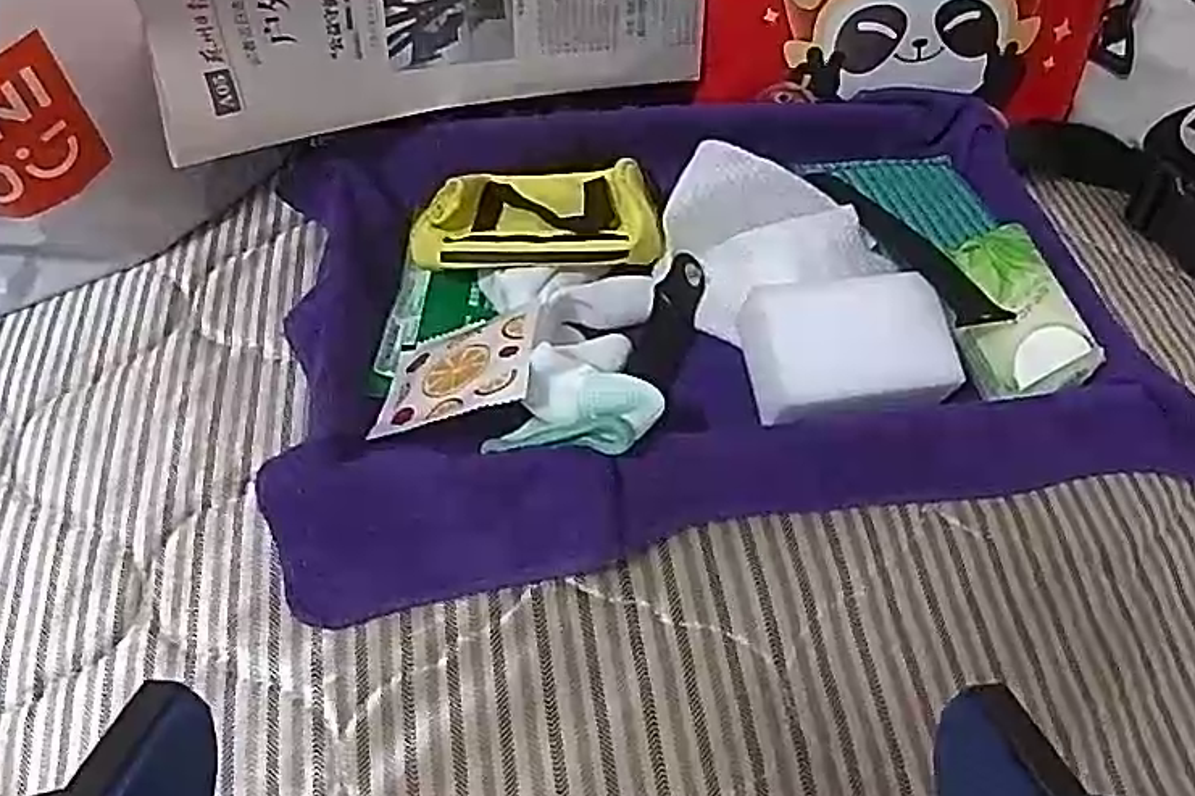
Input: To drag the white sponge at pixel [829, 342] toward the centre of the photo, which way should it be pulled, left or right?
Output: Left
Input: Which way should the wrist camera pan, right or left, to bring the purple towel at pixel [416, 516] to the middle of the image?
Output: Left
